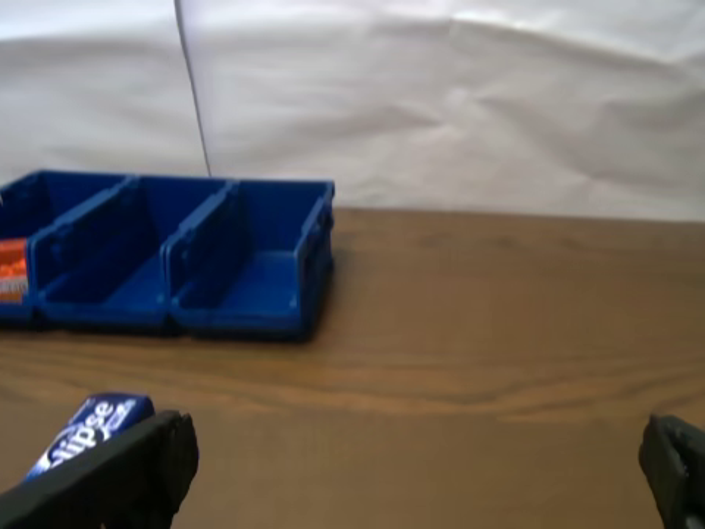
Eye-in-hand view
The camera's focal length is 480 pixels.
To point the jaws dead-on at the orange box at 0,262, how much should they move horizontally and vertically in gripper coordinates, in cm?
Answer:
Left 33.4 centimetres and down 9.8 centimetres.
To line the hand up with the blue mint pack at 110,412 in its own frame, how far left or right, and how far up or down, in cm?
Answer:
Left 18.6 centimetres and down 13.3 centimetres.
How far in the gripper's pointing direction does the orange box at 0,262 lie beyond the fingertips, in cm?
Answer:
Approximately 25.1 centimetres.
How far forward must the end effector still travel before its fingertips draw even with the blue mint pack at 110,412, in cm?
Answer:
Approximately 13.0 centimetres.
